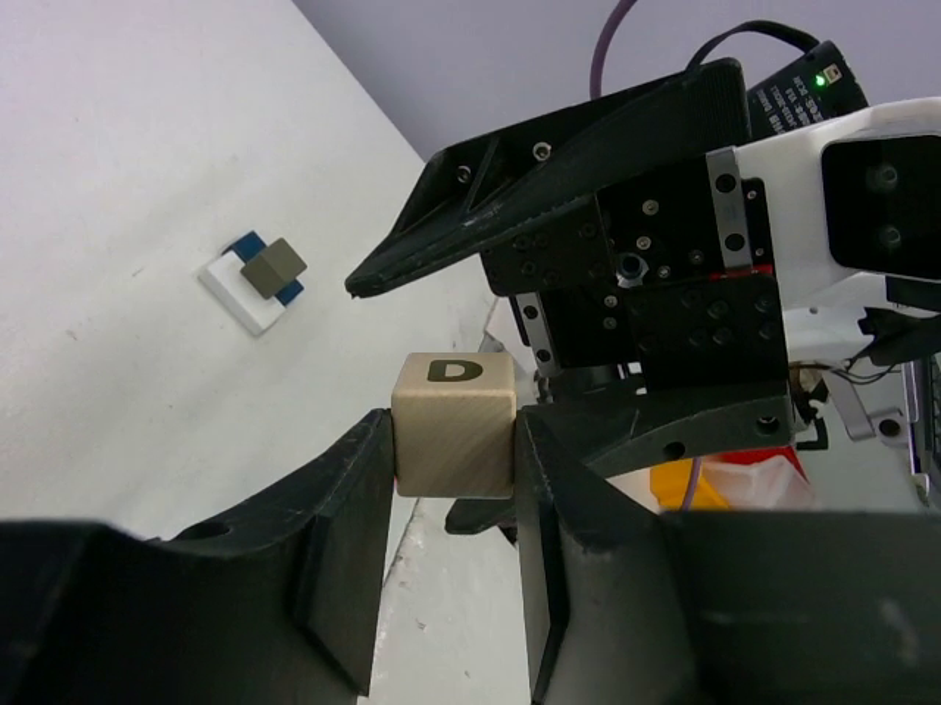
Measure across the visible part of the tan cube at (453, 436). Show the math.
Physical span ≈ 4.0 cm
Endpoints: (453, 354), (453, 497)
Apparent span = 497 − 354 = 143 px
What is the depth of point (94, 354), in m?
0.339
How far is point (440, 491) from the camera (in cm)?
15.3
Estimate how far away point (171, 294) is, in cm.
39.2
